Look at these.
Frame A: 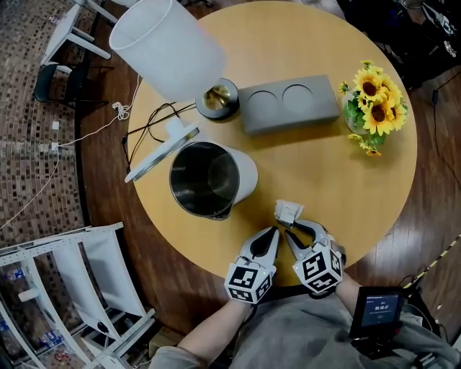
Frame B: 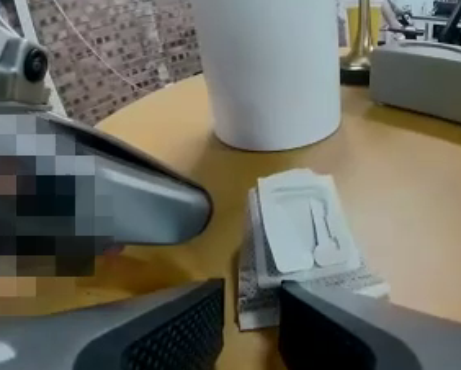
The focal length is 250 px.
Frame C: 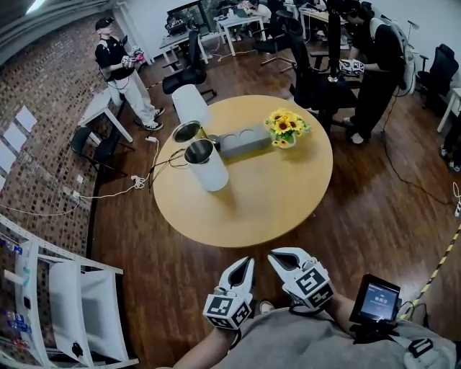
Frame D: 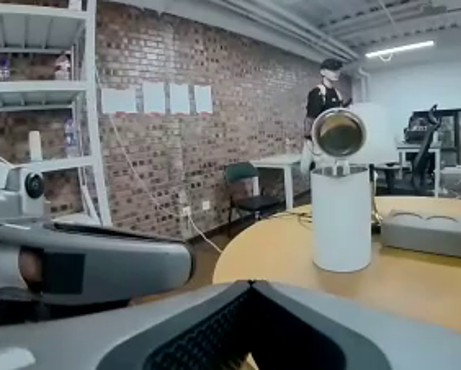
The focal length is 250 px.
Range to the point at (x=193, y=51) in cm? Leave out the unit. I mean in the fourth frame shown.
240.8
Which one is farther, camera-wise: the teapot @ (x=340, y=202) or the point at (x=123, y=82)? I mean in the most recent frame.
point at (x=123, y=82)
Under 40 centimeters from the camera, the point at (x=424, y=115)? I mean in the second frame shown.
Yes.
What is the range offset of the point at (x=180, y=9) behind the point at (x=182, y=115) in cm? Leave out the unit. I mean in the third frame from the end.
151.6
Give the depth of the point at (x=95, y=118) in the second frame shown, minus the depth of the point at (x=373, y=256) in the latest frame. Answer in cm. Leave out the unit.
130.0
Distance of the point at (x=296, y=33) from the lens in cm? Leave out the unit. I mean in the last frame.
302.9
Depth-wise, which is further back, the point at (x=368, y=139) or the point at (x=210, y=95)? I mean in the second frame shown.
point at (x=210, y=95)
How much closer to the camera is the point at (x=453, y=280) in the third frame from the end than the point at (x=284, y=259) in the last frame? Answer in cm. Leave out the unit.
53.2
